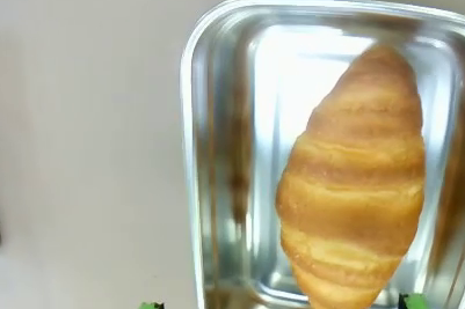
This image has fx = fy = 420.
(1) how wide the bread seen at (x=354, y=182) is?
Solution: It measures about 6.2 cm.
(2) The bread seen at (x=354, y=182) and the container seen at (x=217, y=152): distance?
Solution: Just about 6.3 cm.
